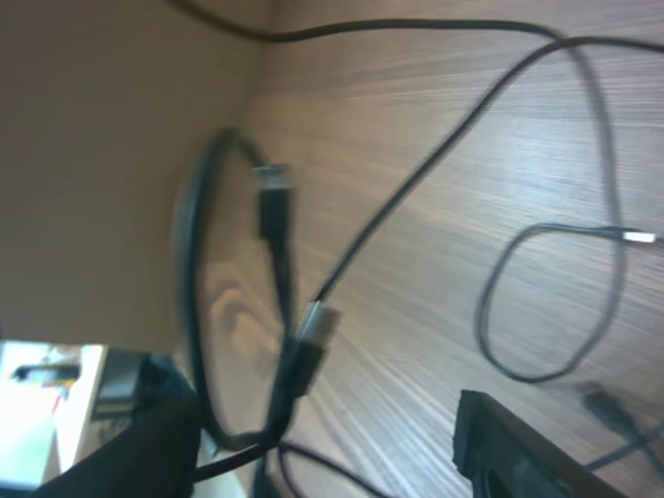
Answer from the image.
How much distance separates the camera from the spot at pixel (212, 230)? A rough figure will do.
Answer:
I'd estimate 80cm.
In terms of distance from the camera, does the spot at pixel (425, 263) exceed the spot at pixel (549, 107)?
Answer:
Yes
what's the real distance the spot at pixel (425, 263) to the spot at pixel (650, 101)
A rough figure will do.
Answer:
Best guess: 20cm.
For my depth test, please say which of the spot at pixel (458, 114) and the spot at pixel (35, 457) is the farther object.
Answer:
The more distant is the spot at pixel (35, 457).
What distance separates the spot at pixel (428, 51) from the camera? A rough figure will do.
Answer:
Approximately 44cm.
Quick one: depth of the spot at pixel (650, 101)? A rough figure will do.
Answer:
About 28cm.
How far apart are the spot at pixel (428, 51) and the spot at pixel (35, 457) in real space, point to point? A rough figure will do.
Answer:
Around 274cm, point to point.
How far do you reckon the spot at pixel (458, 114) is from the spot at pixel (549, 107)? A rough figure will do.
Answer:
Roughly 9cm in a straight line.
